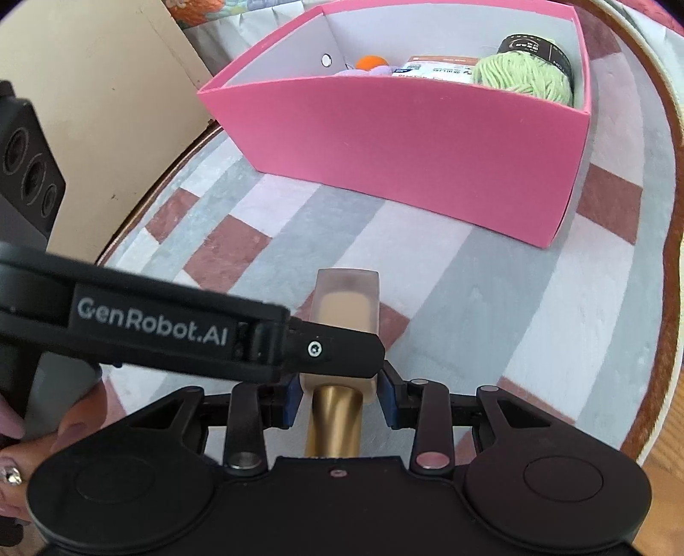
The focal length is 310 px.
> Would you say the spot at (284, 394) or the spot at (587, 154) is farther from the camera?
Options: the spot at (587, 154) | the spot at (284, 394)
the spot at (587, 154)
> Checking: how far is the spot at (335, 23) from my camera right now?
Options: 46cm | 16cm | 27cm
27cm
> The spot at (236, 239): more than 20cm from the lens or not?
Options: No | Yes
Yes
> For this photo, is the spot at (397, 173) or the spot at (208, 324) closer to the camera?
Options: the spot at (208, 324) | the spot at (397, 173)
the spot at (208, 324)
